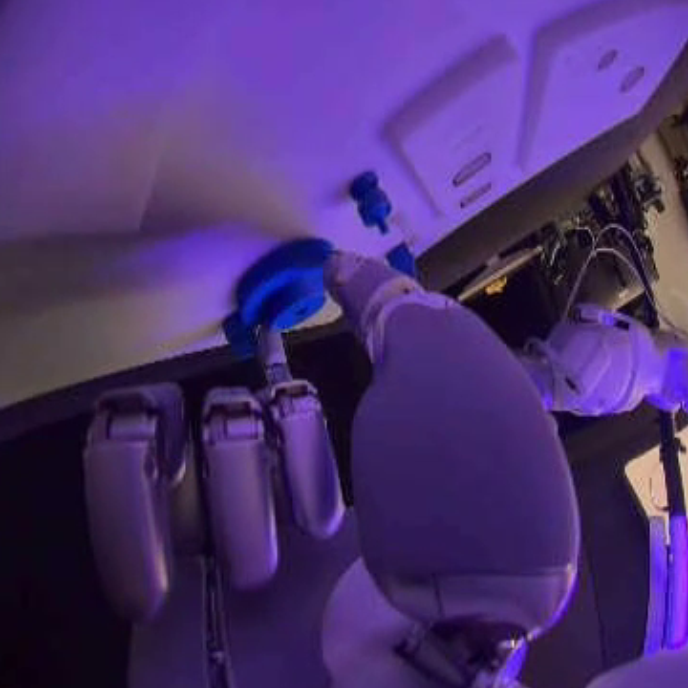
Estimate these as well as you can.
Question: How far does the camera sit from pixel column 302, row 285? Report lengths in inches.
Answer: 5.2 inches

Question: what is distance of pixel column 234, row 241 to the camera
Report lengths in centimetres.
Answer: 9.6 centimetres

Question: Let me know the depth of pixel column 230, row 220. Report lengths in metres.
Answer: 0.084 metres

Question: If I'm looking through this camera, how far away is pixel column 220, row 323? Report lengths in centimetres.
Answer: 15.3 centimetres

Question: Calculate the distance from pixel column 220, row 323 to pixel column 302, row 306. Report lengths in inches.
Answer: 2.2 inches

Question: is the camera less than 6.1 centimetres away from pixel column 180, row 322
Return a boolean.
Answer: False

